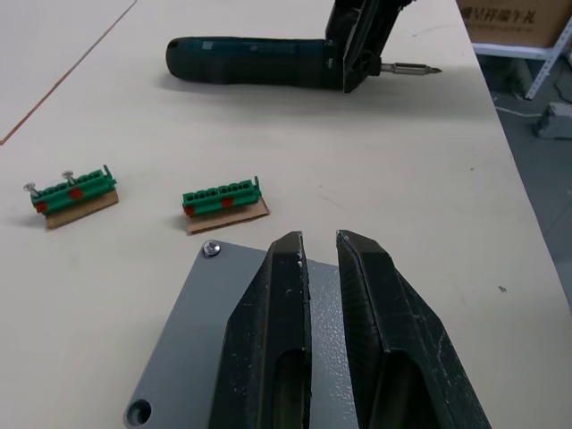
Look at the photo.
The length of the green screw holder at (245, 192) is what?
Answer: I'd say 4.7 centimetres.
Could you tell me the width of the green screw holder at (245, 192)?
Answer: About 1.4 centimetres.
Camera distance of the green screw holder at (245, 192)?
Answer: The depth is 21.6 centimetres.
